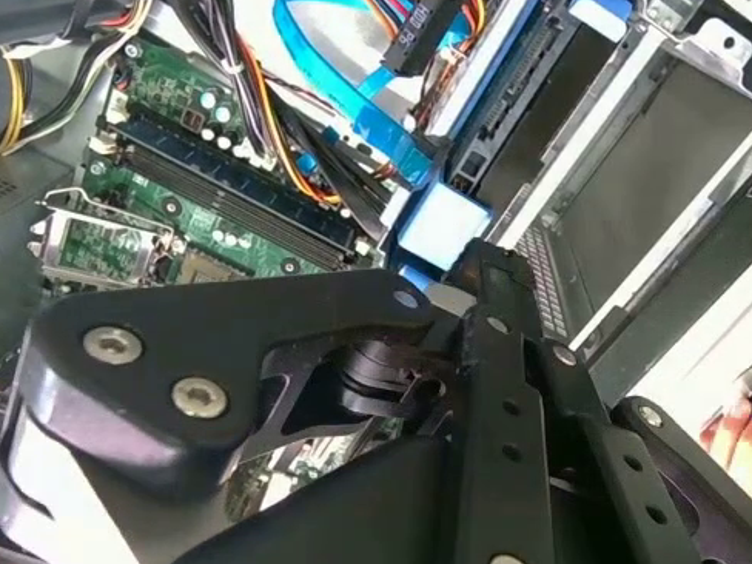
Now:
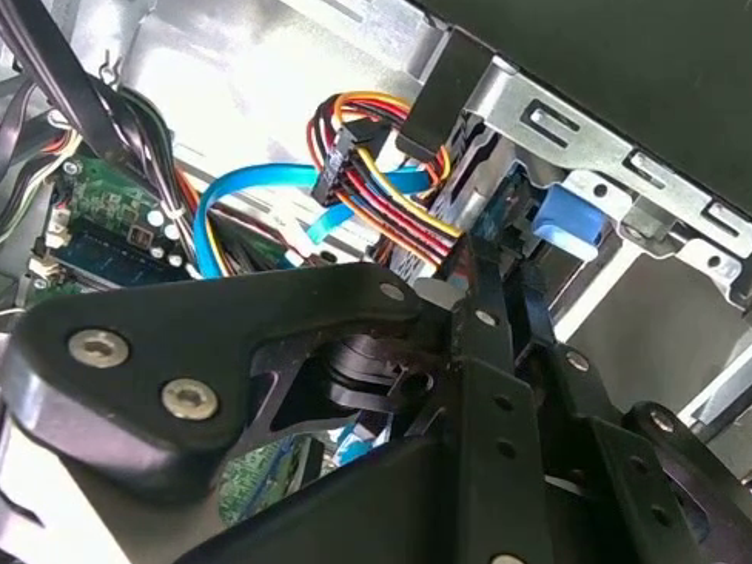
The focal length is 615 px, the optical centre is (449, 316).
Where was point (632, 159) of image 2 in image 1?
out of view
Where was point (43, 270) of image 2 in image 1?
[102, 148]
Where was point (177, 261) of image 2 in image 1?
[226, 143]
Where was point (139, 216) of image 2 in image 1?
[192, 100]
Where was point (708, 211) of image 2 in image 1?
out of view
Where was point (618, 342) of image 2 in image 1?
[637, 202]
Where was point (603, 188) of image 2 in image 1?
out of view
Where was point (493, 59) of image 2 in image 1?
out of view
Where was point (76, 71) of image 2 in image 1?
out of view
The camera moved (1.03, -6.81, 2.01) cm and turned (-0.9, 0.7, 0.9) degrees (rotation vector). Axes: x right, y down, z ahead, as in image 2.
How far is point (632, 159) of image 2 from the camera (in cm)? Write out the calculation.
Same point in image 1: out of view, so can't triangulate
Depth by eye ≈ 12.8 cm
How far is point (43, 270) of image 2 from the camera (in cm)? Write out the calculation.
Same point in image 1: (102, 148)
Lens distortion: small
Corrected for the turn = (102, 148) rotated by (0.9, -0.7, -0.9) degrees = (88, 142)
Parallax in y = 142 − 270 = -128 px
Pixels from centre = 142 − 316 = -174 px
Depth = (focal length × move down − pixels from centre × move ahead) / parallax = (615 × (-6.81) − (-174) × 2.01) / (-128) = (-4188.15 − (-349.74)) / (-128) = -3838.41 / (-128) = 30.0 cm
